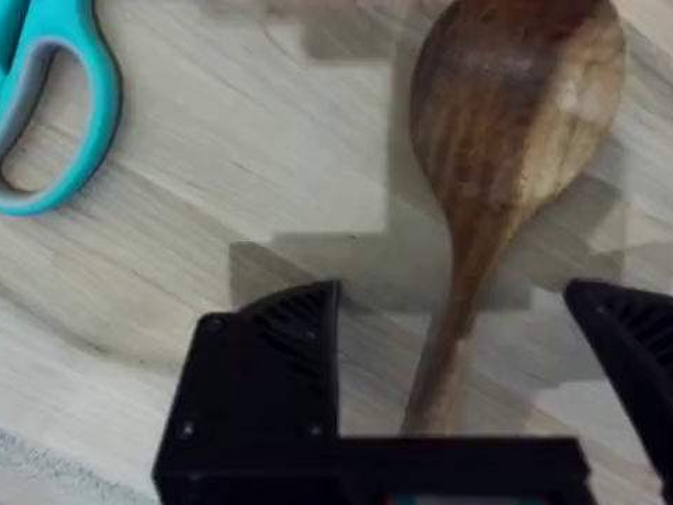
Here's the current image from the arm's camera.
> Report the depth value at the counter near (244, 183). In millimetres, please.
192
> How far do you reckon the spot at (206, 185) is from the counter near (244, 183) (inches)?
0.6
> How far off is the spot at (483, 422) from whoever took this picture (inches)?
9.0
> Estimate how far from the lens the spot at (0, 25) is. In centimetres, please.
16.2
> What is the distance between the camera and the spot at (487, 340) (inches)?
8.5
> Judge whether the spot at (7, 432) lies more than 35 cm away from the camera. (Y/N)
N.
